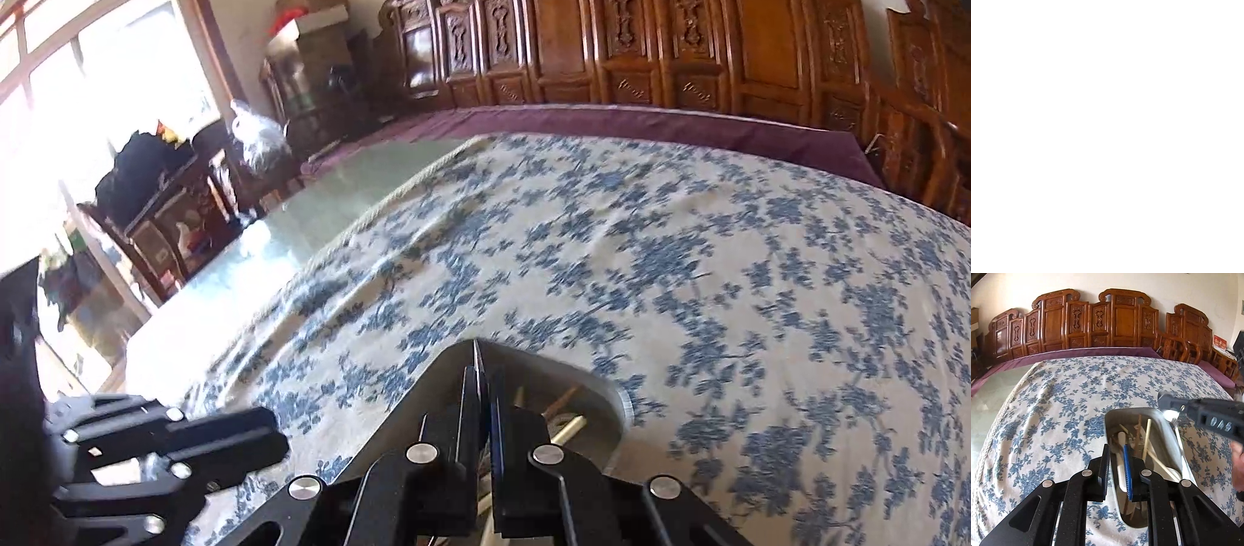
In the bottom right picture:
### From the stainless steel tray at (1167,441), how far is point (1078,427)?
~0.192 metres

### How far is it from point (1222,376) over to point (1095,352)?
~1.244 metres

### Which is farther from the spot the photo was taken from, the stainless steel tray at (1167,441) or point (1095,352)?
Point (1095,352)

### Is point (1222,376) farther from the camera than point (1078,427), or is it the other way around?
Point (1222,376)

### Does point (1151,380) appear deeper in the image than point (1027,456)? (Y/N)
Y

### Estimate the distance from the camera to point (1086,389).
~0.399 metres

